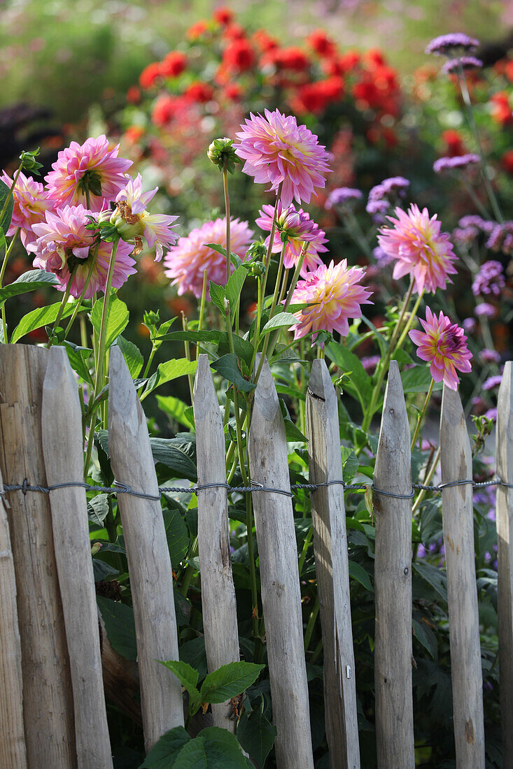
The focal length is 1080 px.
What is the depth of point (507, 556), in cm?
232.1
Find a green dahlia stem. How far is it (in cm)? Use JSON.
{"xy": [422, 414], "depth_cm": 224.2}
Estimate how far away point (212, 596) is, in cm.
197.0
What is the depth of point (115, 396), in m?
1.923
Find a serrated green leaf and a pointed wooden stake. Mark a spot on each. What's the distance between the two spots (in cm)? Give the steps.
Serrated green leaf: at (40, 318), depth ≈ 201.6 cm
Pointed wooden stake: at (145, 555), depth ≈ 192.7 cm
Gap in the image plane ≈ 47.5 cm
Depth gap = 201.6 - 192.7 = 8.9 cm
Distance = √(gap in the image plane² + depth gap²) = √(47.5² + 8.9²) = 48.3 cm
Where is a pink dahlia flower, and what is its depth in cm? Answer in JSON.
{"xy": [78, 252], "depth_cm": 190.2}
